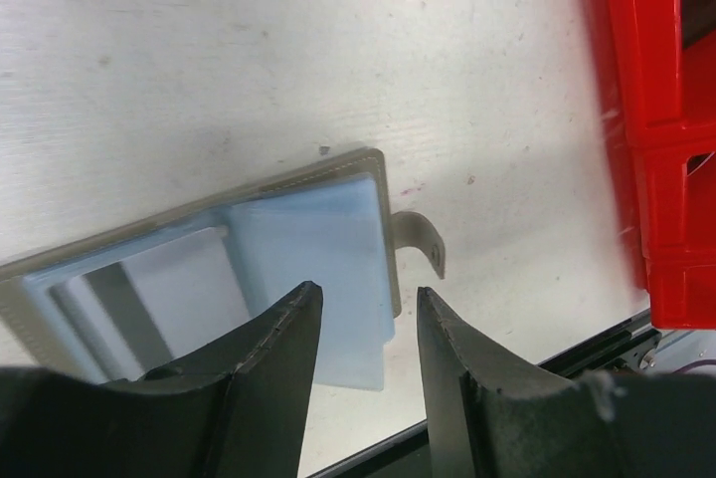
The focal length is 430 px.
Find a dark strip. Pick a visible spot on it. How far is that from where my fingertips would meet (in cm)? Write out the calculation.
Where the fingertips would meet: at (366, 293), depth ≈ 14.9 cm
Dark strip: at (109, 281), depth ≈ 16.3 cm
Ahead = object depth − fingertip depth = 16.3 − 14.9 = 1.4 cm
Right of the fingertips ≈ -9.8 cm
Down from the fingertips ≈ -0.3 cm
Straight-line distance = √(ahead² + right² + down²) = √(1.4² + (-9.8)² + (-0.3)²) = 9.9 cm
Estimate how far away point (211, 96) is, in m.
0.16
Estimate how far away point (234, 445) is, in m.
0.07
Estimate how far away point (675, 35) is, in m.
0.21
